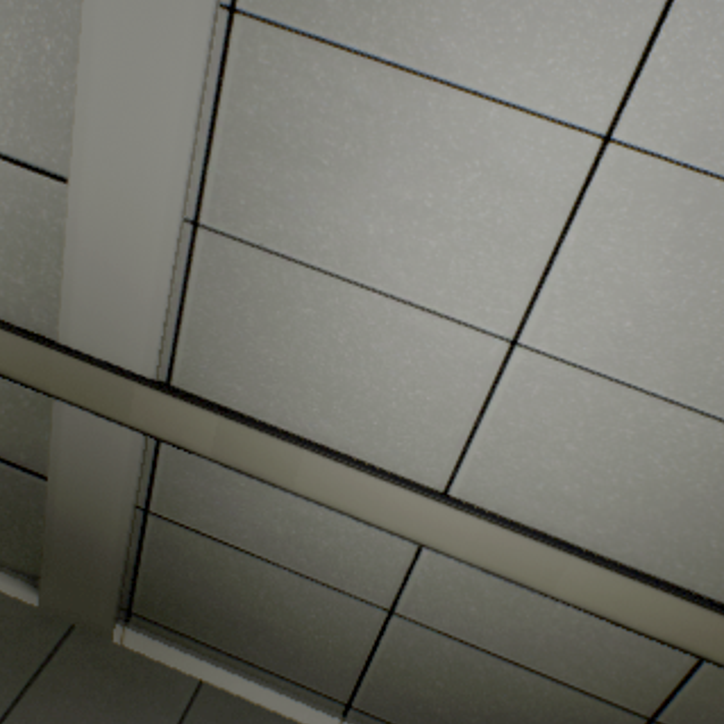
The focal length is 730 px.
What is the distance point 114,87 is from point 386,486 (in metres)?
1.17

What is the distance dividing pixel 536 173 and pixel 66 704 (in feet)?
7.07

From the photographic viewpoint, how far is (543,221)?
1.56 meters

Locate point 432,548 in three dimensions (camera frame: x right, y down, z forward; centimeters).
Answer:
(19, 51, 198)

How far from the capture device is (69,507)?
2292mm

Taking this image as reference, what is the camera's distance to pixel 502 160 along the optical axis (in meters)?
1.52

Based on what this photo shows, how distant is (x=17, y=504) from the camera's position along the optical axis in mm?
2392

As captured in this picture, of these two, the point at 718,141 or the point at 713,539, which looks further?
the point at 713,539

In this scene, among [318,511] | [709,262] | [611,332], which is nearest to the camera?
[709,262]

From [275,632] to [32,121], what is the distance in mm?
1667

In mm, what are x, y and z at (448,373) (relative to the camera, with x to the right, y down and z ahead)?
(210, 29, 1779)

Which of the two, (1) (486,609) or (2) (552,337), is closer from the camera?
(2) (552,337)

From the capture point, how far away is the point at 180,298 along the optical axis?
1867mm

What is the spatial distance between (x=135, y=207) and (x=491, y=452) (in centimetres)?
107

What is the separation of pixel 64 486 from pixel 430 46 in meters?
1.68

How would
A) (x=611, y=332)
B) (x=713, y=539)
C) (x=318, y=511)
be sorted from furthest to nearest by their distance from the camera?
(x=318, y=511), (x=713, y=539), (x=611, y=332)

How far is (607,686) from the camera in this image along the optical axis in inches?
83.4

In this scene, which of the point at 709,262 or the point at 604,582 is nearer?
the point at 709,262

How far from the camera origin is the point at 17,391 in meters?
2.16

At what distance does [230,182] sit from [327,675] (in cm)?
162

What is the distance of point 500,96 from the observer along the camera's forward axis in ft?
4.82

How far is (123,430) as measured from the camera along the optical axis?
2.09 metres

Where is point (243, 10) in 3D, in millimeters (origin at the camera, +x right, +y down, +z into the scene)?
(-246, -730, 1510)
